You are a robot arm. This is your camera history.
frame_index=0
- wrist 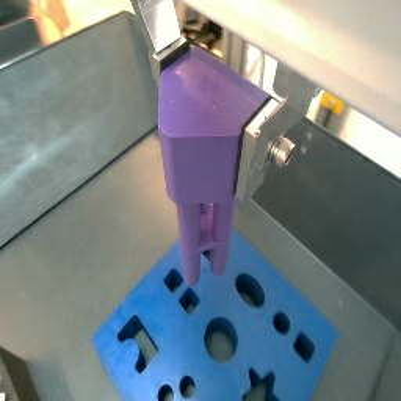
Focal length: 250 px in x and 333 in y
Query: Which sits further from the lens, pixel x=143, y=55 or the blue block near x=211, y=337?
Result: pixel x=143, y=55
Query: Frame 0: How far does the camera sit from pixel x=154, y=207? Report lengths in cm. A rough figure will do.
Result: 48
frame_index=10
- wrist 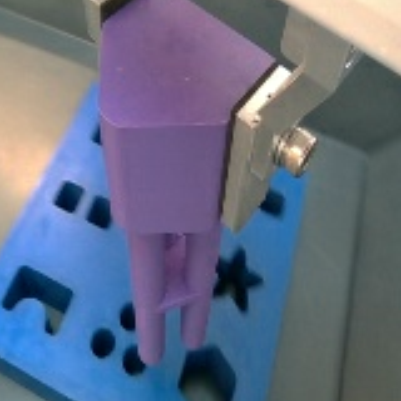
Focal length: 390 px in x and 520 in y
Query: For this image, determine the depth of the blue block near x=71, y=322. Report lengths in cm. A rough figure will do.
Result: 29
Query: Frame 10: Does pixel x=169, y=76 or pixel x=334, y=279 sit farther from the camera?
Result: pixel x=334, y=279
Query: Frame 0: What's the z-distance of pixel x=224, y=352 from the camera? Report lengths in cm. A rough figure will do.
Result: 35
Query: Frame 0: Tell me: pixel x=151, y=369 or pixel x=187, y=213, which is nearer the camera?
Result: pixel x=187, y=213
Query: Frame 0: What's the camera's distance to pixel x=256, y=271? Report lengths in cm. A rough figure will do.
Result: 36
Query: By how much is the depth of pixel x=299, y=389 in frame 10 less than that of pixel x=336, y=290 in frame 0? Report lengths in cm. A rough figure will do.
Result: 5
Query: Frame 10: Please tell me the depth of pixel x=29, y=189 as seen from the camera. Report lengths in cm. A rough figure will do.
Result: 40
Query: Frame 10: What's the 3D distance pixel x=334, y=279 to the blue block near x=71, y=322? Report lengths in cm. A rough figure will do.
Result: 25
